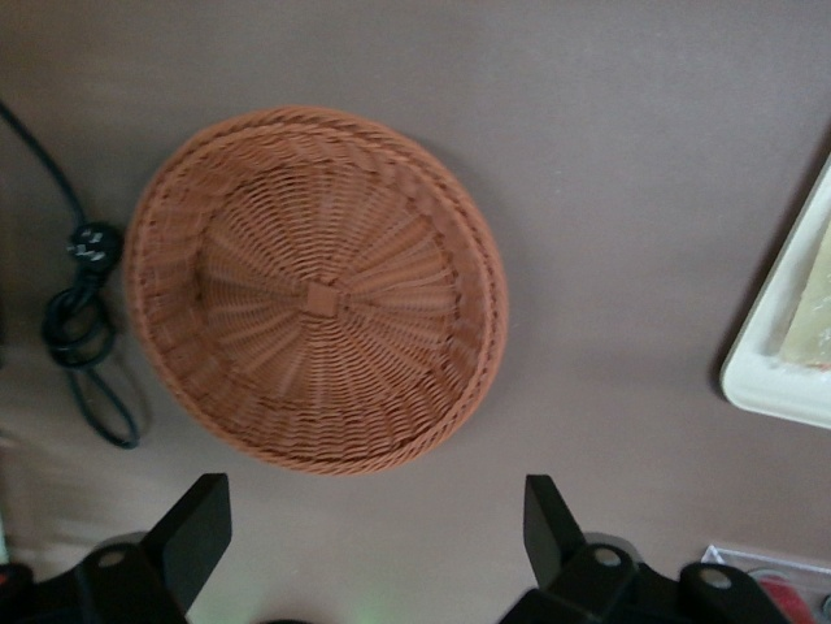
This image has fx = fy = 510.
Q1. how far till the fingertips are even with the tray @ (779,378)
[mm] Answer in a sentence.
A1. The fingertips would come level with the tray @ (779,378) after a forward move of 252 mm.

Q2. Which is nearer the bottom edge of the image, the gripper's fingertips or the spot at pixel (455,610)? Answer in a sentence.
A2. The spot at pixel (455,610) is closer to the bottom edge than the gripper's fingertips.

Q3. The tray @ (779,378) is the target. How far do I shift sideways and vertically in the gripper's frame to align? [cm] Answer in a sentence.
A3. In gripper coordinates, pointing the fingers straight at the tray @ (779,378) calls for a shift of 31.7 cm to the right and 4.1 cm down.

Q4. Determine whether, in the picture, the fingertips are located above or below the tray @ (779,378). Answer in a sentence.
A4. The fingertips appear below the tray @ (779,378) in the picture.

